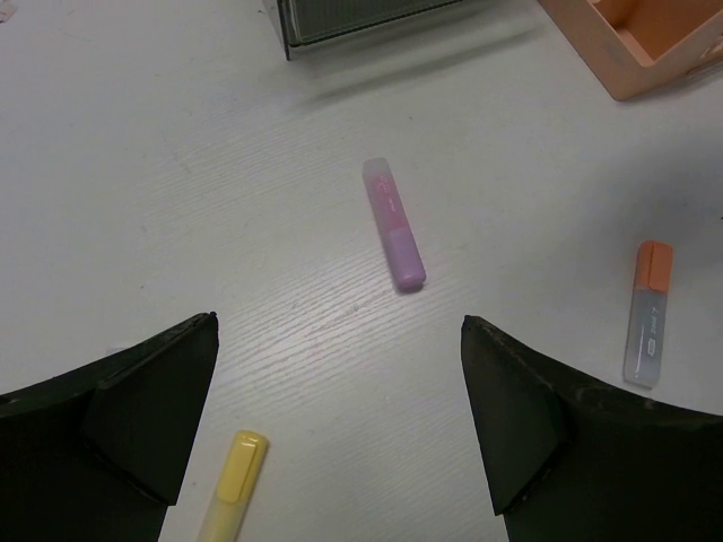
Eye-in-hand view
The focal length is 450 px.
1. If a tool sweeps the yellow highlighter at pixel x=234, y=480 leftward in the camera image, does the yellow highlighter at pixel x=234, y=480 get closer to the purple highlighter at pixel x=394, y=221?
no
2. When the purple highlighter at pixel x=394, y=221 is pulled away from the yellow highlighter at pixel x=234, y=480, which side of the purple highlighter at pixel x=394, y=221 goes last, right or left?
left
